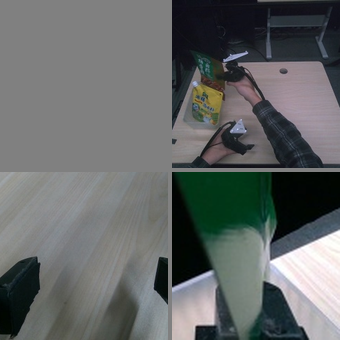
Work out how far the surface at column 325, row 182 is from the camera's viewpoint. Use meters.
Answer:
1.101 m
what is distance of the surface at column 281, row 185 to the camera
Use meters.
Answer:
1.023 m
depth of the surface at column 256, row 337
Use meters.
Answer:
0.075 m
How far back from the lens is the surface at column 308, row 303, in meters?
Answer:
0.252 m
